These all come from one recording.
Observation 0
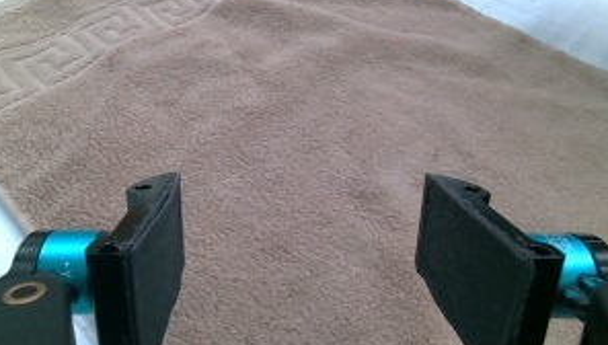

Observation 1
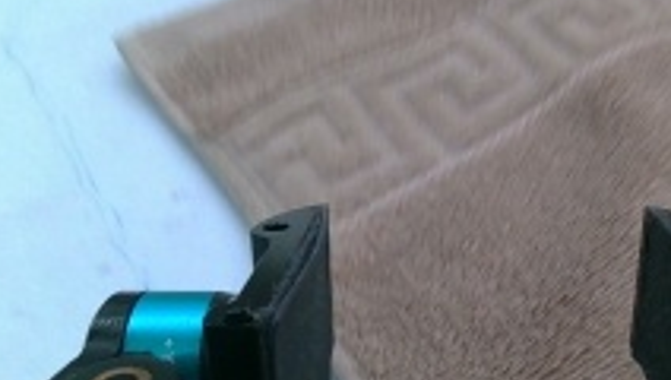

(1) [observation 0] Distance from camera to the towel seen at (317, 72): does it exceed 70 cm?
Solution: No
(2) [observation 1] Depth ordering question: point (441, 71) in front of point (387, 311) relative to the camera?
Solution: No
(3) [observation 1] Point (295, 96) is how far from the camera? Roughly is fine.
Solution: Approximately 20 cm.
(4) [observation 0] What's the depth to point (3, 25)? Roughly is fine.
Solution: It's 27 cm away.
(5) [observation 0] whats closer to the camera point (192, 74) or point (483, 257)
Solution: That would be point (483, 257).
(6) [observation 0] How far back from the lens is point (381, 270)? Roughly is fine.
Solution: Point (381, 270) sits about 20 cm away.
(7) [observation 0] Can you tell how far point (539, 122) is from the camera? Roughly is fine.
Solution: About 29 cm.
